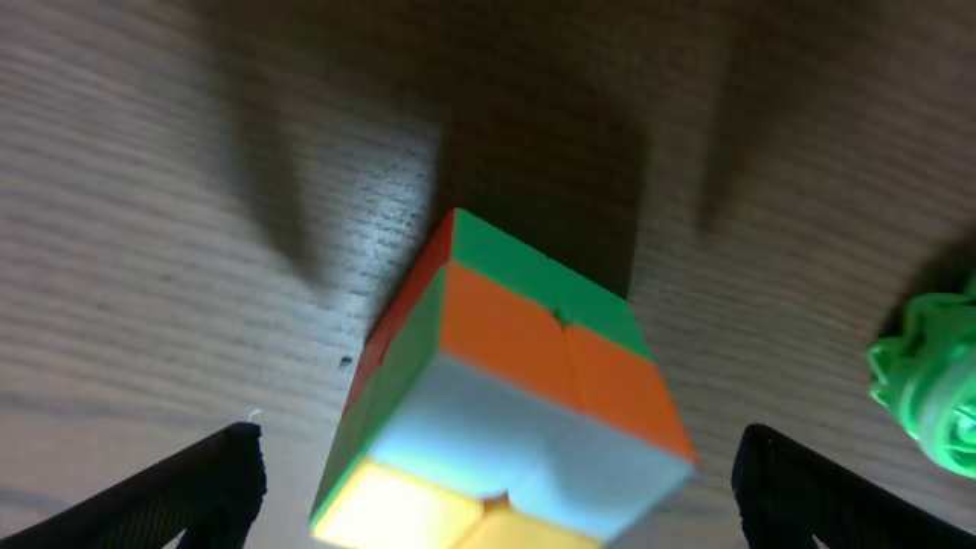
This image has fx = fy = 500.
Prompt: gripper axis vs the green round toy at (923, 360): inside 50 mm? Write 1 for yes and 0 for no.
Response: 0

